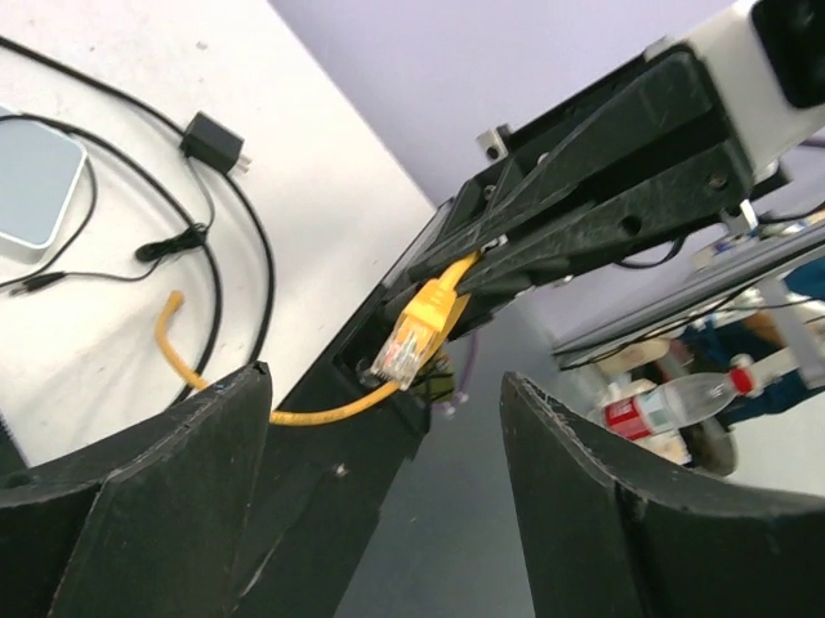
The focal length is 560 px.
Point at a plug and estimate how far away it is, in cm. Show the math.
Location: (213, 144)
Opposite edges: (185, 128), (247, 168)
Apparent size = √((247 - 185)² + (168 - 128)²) = 74 px
Physical size ≈ 7.3 cm
Distance = focal length × physical size / apparent size = 560 × 7.3 / 74 = 55.2 cm
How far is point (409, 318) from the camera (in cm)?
16.1
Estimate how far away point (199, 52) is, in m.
0.587
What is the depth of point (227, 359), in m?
0.451
